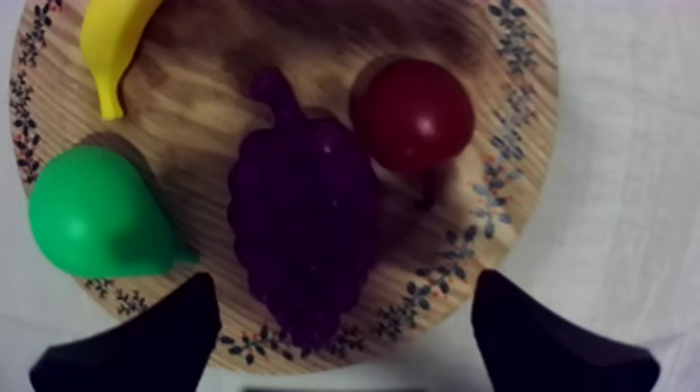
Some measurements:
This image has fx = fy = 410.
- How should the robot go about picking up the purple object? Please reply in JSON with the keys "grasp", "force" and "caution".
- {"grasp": "close the jaws across its narrower width, around the middle of the body", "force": "gentle but firm", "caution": "avoid knocking the red object right beside it"}
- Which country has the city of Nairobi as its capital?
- Nairobi is the capital of Kenya.
- What's the distance from my viewpoint to the banana at pixel (114, 43)? Tell me briefly.
- The depth is 5.9 inches.
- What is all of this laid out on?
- The things sit on a round wooden board with a leafy painted border, which rests on a white surface that looks like cloth.
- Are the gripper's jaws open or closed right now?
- Open, with a wide gap
- Could you estimate how far the round wooden board at pixel (522, 137) is from the camera? Tell me briefly.
- Depth: 7.1 inches.
